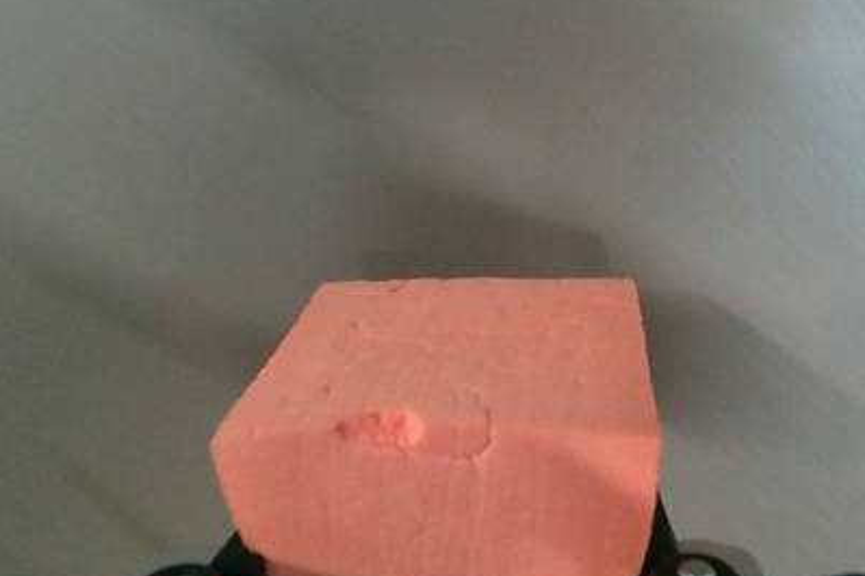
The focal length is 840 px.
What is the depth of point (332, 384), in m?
0.123
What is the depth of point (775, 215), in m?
0.184
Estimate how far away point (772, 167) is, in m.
0.182
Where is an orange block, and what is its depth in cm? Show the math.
Location: (439, 457)
Endpoints: (226, 495), (655, 495)
Size in the image = 655 - 226 = 429 px
True size ≈ 5.9 cm
Depth = focal length · true size / size in the image = 840 · 5.9 / 429 = 11.6 cm
